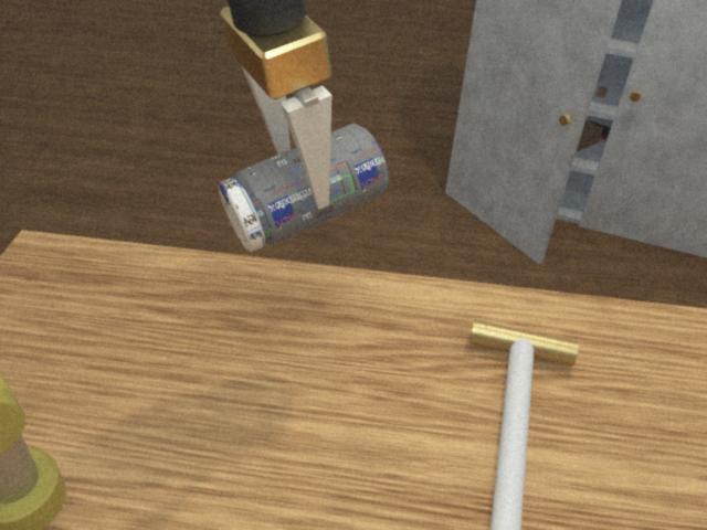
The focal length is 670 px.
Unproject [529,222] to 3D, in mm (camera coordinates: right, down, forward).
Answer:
(469, -113, 1791)

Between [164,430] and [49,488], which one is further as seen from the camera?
[164,430]

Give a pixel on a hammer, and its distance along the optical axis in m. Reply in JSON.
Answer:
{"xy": [517, 409], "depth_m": 0.639}

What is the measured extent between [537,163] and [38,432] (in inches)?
53.99

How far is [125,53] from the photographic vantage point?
8.859 feet

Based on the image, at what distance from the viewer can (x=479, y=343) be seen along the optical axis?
72.1 cm

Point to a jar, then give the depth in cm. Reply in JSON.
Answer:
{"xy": [286, 193], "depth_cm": 55.6}

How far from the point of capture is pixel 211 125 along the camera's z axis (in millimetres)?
2304

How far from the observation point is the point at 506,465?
1.950 ft

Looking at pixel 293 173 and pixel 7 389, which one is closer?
pixel 7 389

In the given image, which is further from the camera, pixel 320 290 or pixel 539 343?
pixel 320 290

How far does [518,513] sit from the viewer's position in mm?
561

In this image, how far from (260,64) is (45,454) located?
375mm

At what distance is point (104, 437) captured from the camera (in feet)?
2.051

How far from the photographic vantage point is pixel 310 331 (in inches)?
29.05

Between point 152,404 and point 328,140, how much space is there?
32.4 centimetres

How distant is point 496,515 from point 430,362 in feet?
0.615

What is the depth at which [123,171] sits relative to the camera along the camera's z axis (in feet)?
6.788

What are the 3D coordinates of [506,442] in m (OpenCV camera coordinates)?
(0.139, 0.162, 0.614)
